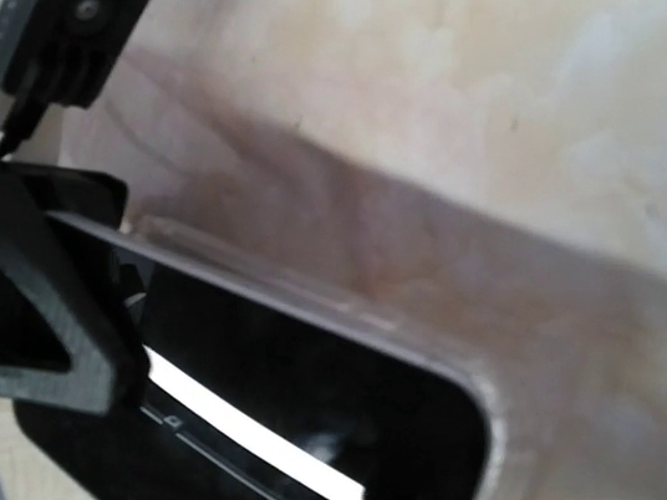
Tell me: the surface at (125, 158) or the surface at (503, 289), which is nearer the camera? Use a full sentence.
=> Of the surface at (503, 289) and the surface at (125, 158), the one nearer the lens is the surface at (503, 289).
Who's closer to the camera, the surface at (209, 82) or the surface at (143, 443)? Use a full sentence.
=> Of the surface at (209, 82) and the surface at (143, 443), the shallower in depth is the surface at (143, 443).
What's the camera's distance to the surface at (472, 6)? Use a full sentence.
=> The estimated depth of the surface at (472, 6) from the camera is 14.6 cm.
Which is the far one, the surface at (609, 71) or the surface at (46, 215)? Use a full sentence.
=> When the surface at (609, 71) and the surface at (46, 215) are compared by camera distance, the farther is the surface at (46, 215).
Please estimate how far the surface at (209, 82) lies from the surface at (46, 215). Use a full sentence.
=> As the crow flies, the surface at (209, 82) to the surface at (46, 215) is 8.7 cm.
